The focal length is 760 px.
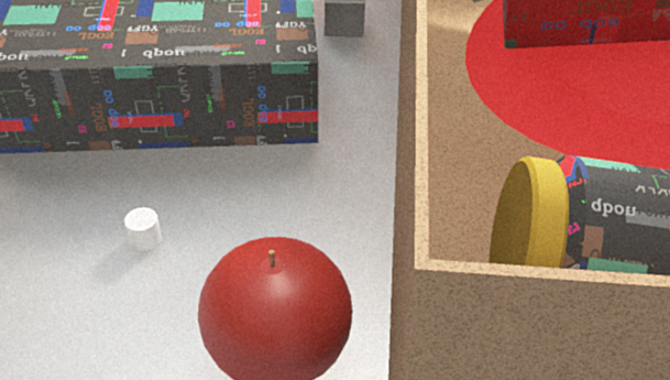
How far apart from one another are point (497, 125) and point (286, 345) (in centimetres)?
28.6

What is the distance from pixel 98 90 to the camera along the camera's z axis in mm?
515

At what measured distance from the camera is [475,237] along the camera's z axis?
489 mm

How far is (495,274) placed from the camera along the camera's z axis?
9.73 inches

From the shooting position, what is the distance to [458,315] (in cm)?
26.3

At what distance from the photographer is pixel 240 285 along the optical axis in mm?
368

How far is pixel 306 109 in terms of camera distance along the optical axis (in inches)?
21.16

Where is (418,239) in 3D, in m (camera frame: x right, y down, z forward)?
(0.028, 0.017, 0.258)

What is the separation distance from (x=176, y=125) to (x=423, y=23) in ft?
0.782

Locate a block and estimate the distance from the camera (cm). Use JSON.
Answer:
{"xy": [344, 9], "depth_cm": 64.6}

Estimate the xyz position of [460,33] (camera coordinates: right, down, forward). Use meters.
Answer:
(0.109, -0.135, 0.666)

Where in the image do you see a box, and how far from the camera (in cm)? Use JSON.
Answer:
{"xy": [140, 58], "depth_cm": 51.1}

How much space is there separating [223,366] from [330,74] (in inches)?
12.26

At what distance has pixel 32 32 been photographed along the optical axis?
53.3cm

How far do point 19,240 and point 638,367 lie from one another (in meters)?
0.378

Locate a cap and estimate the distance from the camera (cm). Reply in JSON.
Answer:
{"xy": [143, 229], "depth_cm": 46.8}

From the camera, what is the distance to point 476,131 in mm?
568
